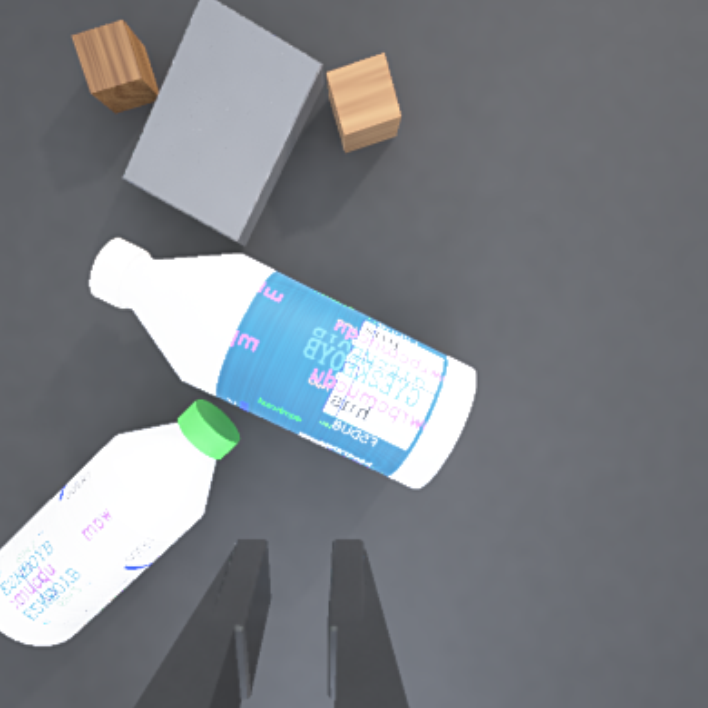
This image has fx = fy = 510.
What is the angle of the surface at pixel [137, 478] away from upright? 56 degrees
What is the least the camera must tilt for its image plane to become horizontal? 5 degrees
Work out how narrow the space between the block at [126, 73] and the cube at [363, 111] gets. 8.6 cm
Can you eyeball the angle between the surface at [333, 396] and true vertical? 83 degrees
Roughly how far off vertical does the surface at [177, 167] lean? 90 degrees
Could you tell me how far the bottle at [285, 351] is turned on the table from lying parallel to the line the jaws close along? 26 degrees
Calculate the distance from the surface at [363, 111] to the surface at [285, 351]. 12.0 cm
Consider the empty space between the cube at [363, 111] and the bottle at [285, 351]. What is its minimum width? 7.1 cm
